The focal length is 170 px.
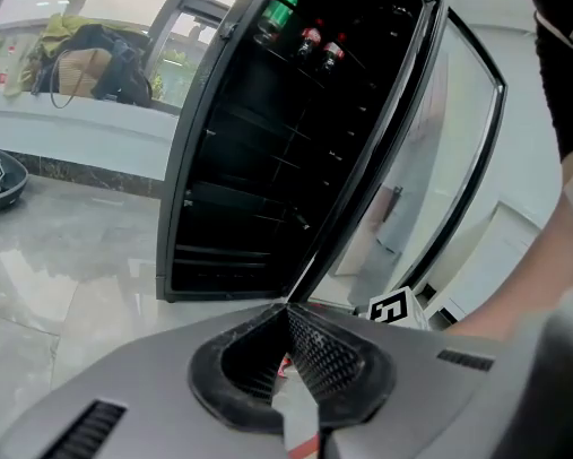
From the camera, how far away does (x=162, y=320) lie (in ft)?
1.070

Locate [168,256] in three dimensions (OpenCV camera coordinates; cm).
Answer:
(-24.6, 5.7, 31.4)

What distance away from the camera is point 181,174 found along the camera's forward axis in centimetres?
25.6

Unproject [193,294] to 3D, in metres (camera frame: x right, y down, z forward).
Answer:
(-0.232, 0.165, 0.385)

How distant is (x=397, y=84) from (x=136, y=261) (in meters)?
0.840

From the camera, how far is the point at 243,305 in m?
0.459

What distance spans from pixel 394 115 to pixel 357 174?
163mm

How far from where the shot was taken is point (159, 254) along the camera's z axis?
0.303m

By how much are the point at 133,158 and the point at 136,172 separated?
2.53 inches

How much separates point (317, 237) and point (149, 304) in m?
0.463

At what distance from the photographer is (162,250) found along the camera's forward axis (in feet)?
0.992

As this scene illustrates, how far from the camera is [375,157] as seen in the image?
34.5 centimetres

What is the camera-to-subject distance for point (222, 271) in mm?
453

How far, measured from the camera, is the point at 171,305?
367 mm

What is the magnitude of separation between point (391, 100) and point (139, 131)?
900 millimetres

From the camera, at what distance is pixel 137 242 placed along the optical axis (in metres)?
0.468

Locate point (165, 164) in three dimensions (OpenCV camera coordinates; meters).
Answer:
(-0.550, -0.294, 0.648)

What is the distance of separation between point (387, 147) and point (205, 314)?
0.592m
